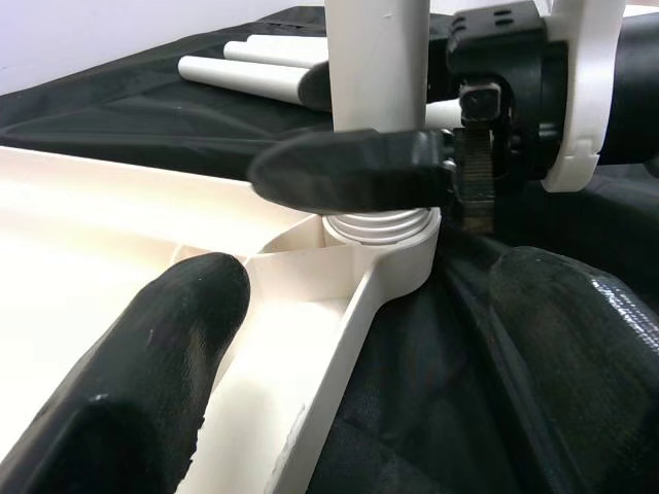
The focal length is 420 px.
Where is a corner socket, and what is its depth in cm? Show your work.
Position in the image: (386, 241)
Edges: (327, 232), (428, 225)
Size in pixels = √((428 − 327)² + (232 − 225)²) = 101 px
Physical size ≈ 4.5 cm
Depth = focal length × physical size ÷ size in pixels = 420 × 4.5 ÷ 101 = 18.7 cm
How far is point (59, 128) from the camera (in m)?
0.341
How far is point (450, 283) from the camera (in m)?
0.205
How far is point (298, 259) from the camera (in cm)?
19.0
